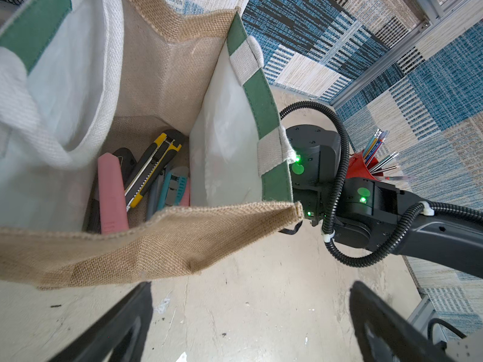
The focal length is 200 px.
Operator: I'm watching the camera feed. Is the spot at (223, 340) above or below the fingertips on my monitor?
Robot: below
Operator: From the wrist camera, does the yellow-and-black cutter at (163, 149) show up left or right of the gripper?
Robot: left
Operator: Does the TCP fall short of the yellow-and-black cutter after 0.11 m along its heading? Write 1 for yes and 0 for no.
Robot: 1
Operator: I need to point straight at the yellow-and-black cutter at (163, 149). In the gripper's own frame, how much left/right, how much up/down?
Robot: 0.145 m left, then 0.028 m down
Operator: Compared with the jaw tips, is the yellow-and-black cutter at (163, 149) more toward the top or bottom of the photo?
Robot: top
